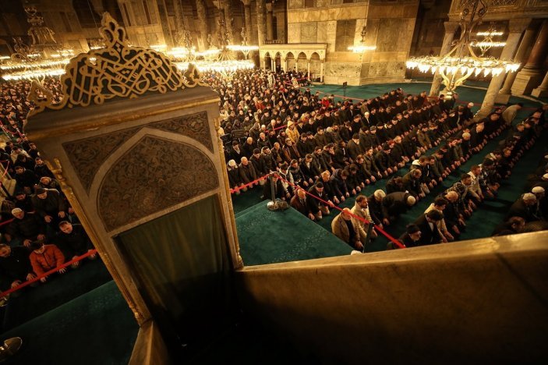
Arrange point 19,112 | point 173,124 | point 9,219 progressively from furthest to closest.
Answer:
point 19,112, point 9,219, point 173,124

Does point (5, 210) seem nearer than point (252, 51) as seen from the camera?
Yes

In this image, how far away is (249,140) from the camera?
8.20 metres

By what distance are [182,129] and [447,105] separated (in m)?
12.7

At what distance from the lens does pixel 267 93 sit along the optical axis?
1431cm

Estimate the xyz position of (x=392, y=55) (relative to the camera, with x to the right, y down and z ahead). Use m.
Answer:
(8.85, -9.47, 18.61)

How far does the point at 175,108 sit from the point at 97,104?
531mm

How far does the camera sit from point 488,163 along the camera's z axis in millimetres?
6188

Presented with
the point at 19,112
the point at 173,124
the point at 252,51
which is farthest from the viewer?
the point at 252,51

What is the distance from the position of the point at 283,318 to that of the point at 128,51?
280 centimetres

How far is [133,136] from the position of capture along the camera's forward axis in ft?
6.51

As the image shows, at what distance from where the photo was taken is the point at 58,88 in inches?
848

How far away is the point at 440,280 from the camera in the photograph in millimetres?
1270

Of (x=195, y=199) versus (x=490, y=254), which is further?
(x=195, y=199)

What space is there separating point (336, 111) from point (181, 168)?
951 centimetres

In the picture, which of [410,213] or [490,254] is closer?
[490,254]

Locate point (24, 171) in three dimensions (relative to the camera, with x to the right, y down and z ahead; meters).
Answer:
(-7.07, -0.32, 7.06)

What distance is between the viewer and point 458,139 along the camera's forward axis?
24.7 feet

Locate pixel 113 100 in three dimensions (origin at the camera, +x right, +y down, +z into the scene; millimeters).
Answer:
(-1185, -607, 1838)

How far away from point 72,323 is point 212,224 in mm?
2275

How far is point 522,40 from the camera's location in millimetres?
11672

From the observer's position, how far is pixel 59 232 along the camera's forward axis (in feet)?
15.8

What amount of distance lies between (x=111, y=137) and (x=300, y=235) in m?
3.28
